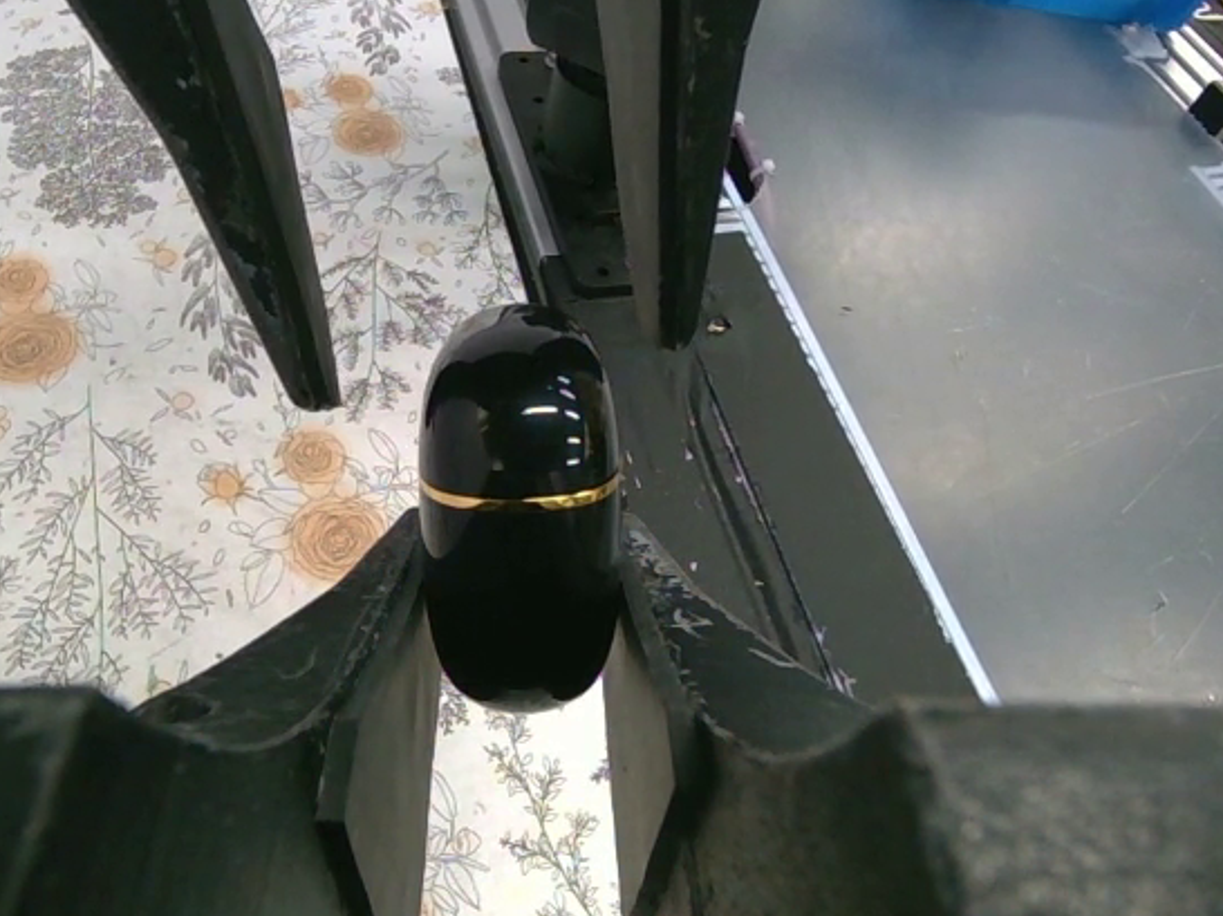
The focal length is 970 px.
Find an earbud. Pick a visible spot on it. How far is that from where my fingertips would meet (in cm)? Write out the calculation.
Where the fingertips would meet: at (521, 534), depth: about 14.9 cm
Earbud: at (520, 498), depth: about 9.8 cm
Ahead = object depth - fingertip depth = 9.8 - 14.9 = -5.1 cm
Right of the fingertips: about 0.1 cm
Down from the fingertips: about -1.0 cm
Distance = sqrt(ahead^2 + right^2 + down^2) = sqrt((-5.1)^2 + 0.1^2 + (-1.0)^2) = 5.2 cm
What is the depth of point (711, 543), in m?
0.418
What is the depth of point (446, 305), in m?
0.480
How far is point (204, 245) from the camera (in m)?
0.480
